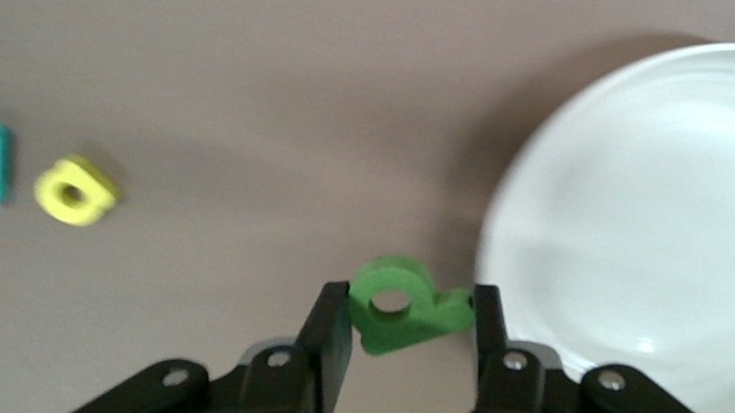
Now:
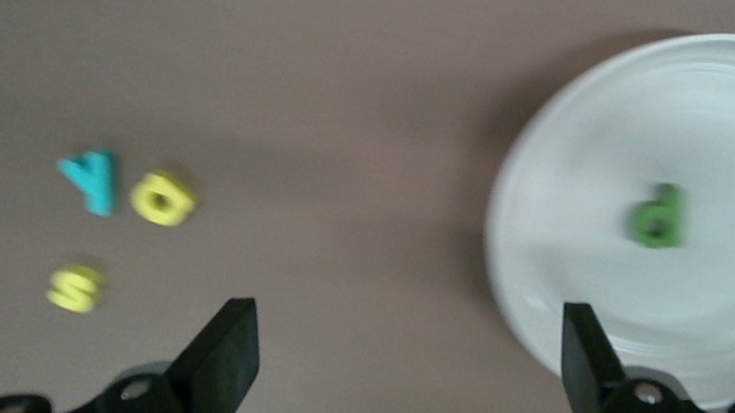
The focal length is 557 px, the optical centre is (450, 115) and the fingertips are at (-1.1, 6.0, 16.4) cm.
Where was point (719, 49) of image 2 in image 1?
out of view
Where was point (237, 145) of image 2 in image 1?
[175, 132]
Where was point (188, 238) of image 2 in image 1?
[103, 242]
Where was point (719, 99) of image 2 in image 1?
[726, 113]
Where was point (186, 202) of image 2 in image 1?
[103, 197]
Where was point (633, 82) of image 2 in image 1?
[644, 92]
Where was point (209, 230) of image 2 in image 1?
[131, 233]
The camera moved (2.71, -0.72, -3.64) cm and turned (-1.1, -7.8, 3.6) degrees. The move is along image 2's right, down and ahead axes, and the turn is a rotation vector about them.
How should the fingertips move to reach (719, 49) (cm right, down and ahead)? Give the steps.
Same point in image 1: out of view, so can't triangulate
Estimated depth ≈ 25.0 cm
Right of the camera = (x - centre x) · depth / focal length = (719 - 450) · 25.0 / 557 = 12.1 cm
Down from the camera = (y - centre y) · depth / focal length = (49 - 115) · 25.0 / 557 = -3.0 cm
Offset = (right, down, depth) - fingertips = (12.1, -3.0, 25.0) - (-1.1, 6.0, 16.4) = (13.2, -9.0, 8.6) cm
Between the fingers? no
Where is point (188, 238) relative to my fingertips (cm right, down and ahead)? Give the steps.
Same point in image 1: (103, 242)
Lens distortion: small
Corrected for the turn = (103, 242) rotated by (1.1, 7.8, -3.6) degrees = (209, 240)
Parallax in x = 209 - 188 = 21 px
Pixels from centre = 209 - 450 = -241 px
Depth = (focal length · move right - pixels from centre · move ahead) / parallax = (557 · 2.71 - (-241) · (-3.64)) / 21 = (1509.47 - 877.24) / 21 = 632.23 / 21 = 30.1 cm
Right of the camera ≈ -14.3 cm
Down from the camera ≈ 6.7 cm
Offset = (right, down, depth) - fingertips = (-14.3, 6.7, 30.1) - (-1.1, 6.0, 16.4) = (-13.2, 0.7, 13.7) cm
Between the fingers? no
